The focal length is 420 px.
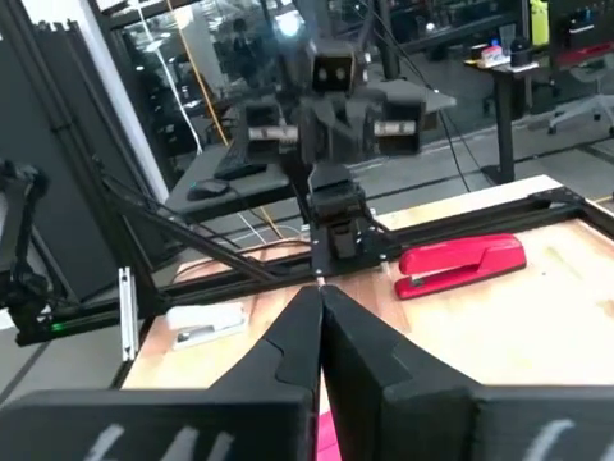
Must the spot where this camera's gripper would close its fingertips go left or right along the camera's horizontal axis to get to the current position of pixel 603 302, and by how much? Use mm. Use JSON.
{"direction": "right", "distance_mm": 336}

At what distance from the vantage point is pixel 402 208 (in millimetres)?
2685

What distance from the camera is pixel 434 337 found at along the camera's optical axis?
51.0 centimetres

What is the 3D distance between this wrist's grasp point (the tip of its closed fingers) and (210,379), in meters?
0.482

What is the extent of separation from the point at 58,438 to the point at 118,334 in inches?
29.54

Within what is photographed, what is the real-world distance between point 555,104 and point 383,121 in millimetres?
3614

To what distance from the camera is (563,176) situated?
8.363ft

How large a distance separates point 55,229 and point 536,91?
12.305 ft

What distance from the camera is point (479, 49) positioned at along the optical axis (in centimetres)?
245.9

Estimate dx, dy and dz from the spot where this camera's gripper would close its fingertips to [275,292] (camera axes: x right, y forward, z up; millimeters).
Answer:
(-57, 575, -84)

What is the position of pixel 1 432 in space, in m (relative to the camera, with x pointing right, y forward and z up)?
(-0.026, 0.034, -0.017)

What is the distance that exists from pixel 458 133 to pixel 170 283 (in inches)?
126.30

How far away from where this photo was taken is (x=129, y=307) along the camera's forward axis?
0.662 metres

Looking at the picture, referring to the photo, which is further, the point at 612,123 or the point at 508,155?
the point at 612,123

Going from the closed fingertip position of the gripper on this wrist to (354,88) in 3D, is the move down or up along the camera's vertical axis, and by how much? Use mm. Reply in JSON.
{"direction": "up", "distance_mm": 166}

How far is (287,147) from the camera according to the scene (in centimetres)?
43.1

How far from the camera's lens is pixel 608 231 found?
597 millimetres

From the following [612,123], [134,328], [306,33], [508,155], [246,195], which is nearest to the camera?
[306,33]

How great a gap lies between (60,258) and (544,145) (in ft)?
11.226

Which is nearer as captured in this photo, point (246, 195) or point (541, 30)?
point (246, 195)

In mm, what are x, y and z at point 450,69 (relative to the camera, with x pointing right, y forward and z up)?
(1121, 3293, 1258)

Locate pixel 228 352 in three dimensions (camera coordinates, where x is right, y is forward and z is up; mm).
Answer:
(-111, 577, -172)

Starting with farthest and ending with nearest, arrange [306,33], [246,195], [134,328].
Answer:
[246,195], [134,328], [306,33]

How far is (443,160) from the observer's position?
10.534 feet

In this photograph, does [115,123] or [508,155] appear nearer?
[508,155]

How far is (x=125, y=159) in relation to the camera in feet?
10.298

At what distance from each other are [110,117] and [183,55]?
2.555ft
